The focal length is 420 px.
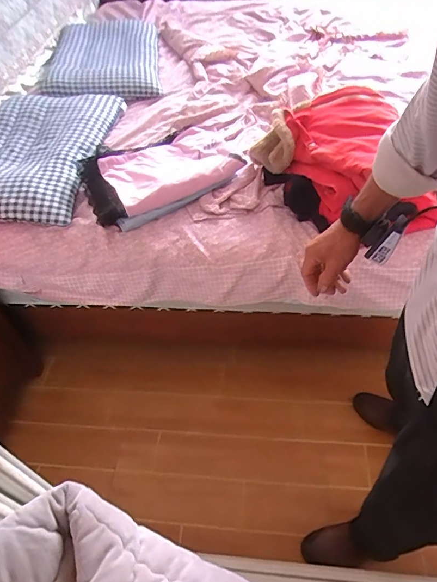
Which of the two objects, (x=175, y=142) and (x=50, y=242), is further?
(x=175, y=142)

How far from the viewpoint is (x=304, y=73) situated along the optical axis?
1.423 m

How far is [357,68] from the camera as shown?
1.524 meters

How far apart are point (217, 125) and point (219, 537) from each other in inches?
47.25

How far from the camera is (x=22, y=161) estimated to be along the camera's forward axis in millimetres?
1114

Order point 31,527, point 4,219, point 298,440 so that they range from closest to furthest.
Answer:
point 31,527 < point 4,219 < point 298,440

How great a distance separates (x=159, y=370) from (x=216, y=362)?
18.9cm

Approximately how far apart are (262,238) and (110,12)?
55.57 inches

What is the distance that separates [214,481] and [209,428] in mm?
155

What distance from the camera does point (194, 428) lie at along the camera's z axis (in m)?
1.319

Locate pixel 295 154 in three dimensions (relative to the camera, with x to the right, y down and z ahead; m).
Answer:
(0.185, -0.328, 1.014)

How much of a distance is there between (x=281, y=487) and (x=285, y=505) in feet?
0.163

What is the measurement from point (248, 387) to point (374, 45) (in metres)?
1.327

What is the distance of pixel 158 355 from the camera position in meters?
1.381

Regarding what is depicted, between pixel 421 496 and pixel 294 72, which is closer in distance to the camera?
pixel 421 496

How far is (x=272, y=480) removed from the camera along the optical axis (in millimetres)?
1210

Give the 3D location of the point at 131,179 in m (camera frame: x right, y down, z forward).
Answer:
(-0.220, -0.283, 1.073)

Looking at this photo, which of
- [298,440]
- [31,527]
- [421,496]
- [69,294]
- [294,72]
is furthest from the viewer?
[294,72]

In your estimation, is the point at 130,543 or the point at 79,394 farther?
the point at 79,394

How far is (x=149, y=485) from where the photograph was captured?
1210 mm

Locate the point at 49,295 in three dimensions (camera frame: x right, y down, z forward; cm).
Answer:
(-46.6, 1.3, 116.5)

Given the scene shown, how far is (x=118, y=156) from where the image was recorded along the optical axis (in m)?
1.128

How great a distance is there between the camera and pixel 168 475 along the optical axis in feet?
4.052
